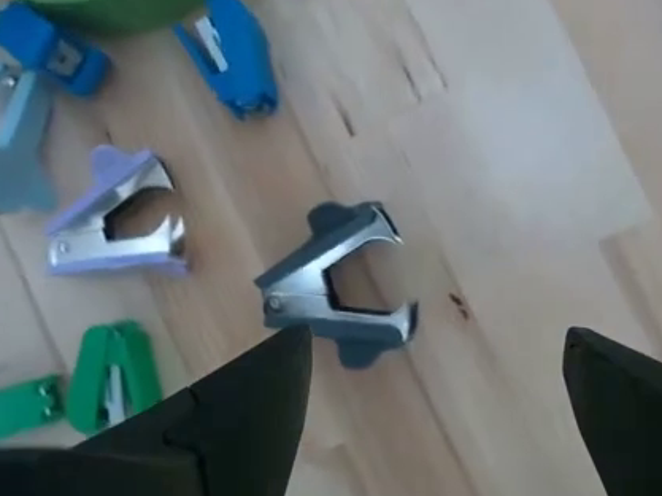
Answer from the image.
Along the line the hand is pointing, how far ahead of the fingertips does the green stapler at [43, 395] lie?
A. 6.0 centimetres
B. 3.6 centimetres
A. 6.0 centimetres

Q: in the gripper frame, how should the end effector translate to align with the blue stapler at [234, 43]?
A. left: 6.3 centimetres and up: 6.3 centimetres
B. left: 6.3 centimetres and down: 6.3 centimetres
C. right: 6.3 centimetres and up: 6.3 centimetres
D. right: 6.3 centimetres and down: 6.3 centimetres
A. left: 6.3 centimetres and up: 6.3 centimetres

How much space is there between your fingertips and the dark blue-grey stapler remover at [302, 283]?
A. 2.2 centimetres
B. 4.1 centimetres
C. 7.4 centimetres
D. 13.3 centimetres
C. 7.4 centimetres

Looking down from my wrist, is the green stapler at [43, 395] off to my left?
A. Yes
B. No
A. Yes

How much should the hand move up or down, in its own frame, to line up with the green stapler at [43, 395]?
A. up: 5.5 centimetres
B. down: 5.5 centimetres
B. down: 5.5 centimetres

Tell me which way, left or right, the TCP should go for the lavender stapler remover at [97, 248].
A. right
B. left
B. left

